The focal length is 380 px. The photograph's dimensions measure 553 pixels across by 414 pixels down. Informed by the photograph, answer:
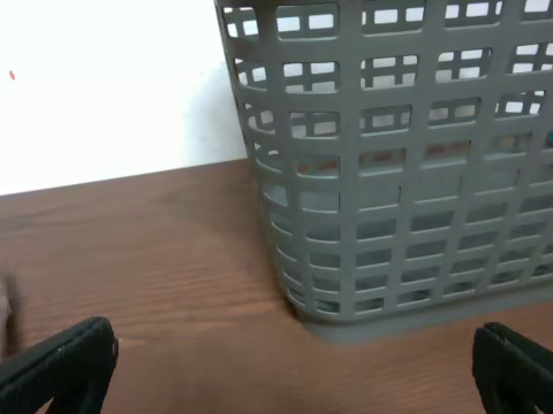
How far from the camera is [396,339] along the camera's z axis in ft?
0.956

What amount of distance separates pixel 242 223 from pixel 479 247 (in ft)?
0.917

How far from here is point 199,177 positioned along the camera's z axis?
578mm

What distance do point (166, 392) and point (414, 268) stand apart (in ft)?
0.645

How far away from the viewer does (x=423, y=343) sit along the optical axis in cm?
28.6

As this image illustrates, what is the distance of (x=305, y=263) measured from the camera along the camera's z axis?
24.1cm

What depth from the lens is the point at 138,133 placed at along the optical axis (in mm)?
579

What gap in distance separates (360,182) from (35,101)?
527mm

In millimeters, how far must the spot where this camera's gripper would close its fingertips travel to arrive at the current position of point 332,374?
201

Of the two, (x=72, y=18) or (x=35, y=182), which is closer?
(x=72, y=18)

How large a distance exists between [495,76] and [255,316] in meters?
0.253

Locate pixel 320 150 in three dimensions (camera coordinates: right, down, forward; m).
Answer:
(0.022, -0.028, 0.183)

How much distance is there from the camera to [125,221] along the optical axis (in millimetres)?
483

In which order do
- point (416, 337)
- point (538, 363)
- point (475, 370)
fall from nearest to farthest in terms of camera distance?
point (538, 363) → point (475, 370) → point (416, 337)

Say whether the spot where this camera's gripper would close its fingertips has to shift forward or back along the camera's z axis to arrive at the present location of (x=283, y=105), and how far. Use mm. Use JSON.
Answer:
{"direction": "forward", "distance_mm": 81}

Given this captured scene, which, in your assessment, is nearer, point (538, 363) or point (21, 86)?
point (538, 363)

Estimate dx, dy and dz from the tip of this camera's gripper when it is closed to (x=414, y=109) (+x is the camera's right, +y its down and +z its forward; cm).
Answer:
(6.2, -8.0, 7.9)

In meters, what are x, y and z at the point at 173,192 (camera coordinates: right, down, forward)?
(-0.147, -0.021, 0.543)

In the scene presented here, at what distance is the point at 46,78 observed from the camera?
522mm

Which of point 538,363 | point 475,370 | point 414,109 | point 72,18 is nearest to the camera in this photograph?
point 538,363

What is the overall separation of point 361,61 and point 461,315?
0.773 ft

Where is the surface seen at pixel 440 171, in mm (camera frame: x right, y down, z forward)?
(89, -19, 199)

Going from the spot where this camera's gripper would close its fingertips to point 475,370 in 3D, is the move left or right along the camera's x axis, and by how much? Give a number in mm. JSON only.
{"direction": "right", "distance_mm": 47}

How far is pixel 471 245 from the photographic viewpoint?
0.785 feet

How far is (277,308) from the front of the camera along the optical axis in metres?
0.332

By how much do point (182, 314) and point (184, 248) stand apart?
0.331 feet

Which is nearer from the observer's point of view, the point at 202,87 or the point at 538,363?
the point at 538,363
